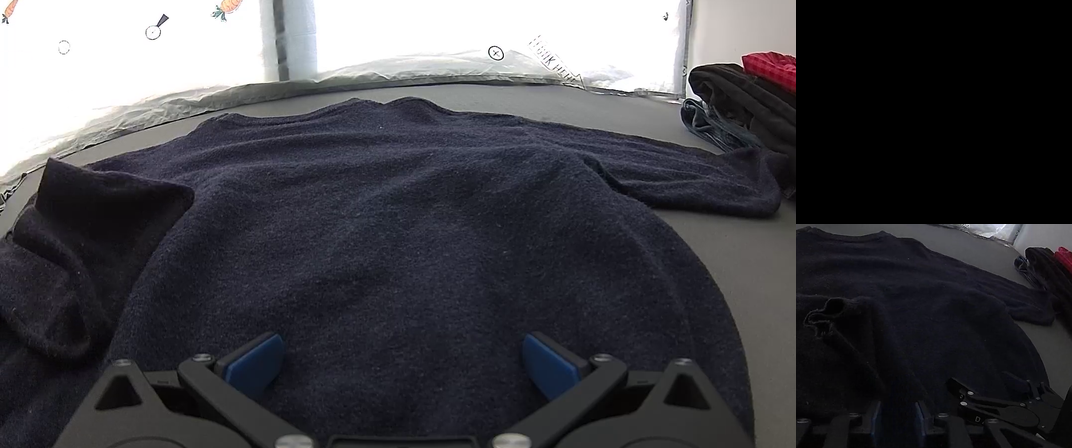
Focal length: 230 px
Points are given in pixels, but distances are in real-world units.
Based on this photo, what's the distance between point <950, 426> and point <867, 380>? I'd say 15.6 centimetres.
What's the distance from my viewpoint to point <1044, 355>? Looks like 49.6 centimetres.
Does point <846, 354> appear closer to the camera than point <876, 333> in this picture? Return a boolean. true
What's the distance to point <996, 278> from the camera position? Roughly 61.0 centimetres.
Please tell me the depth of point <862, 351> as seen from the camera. I'd estimate 24.0 centimetres.
